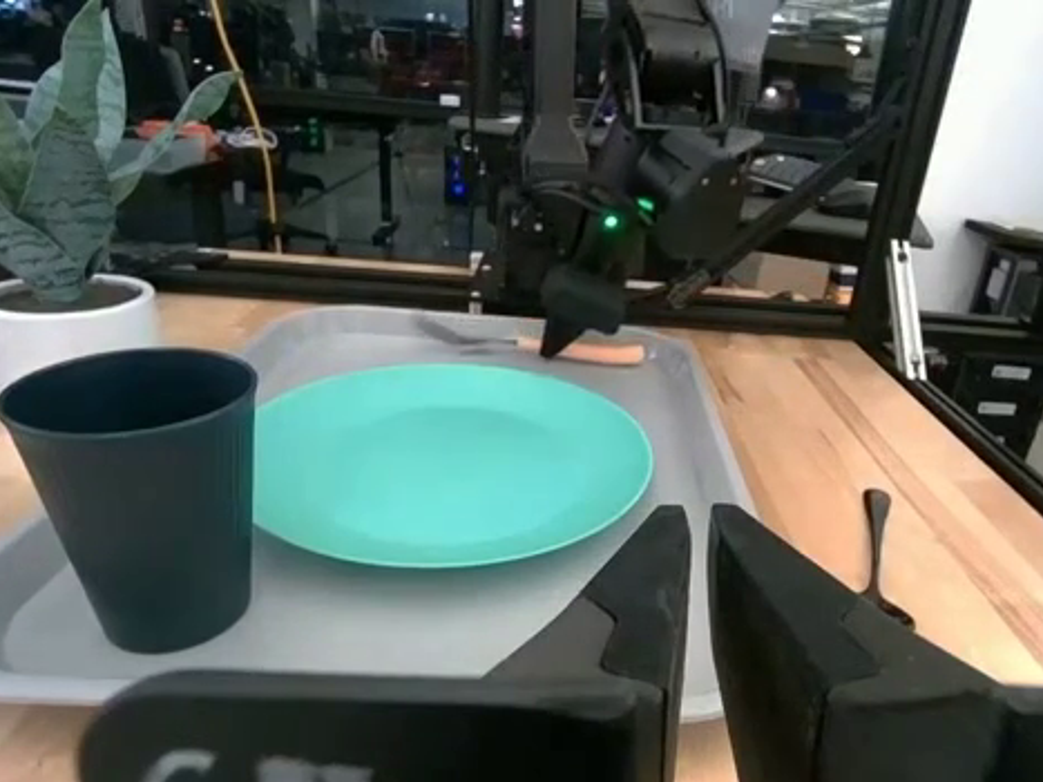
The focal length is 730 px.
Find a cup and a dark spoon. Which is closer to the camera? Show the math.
Cup: pixel (137, 392), depth ~ 29.5 cm
Dark spoon: pixel (876, 501), depth ~ 46.9 cm
Comparison: 29.5 < 46.9
Answer: cup
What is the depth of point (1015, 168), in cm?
295.3
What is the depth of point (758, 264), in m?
1.122
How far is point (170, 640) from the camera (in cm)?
29.2
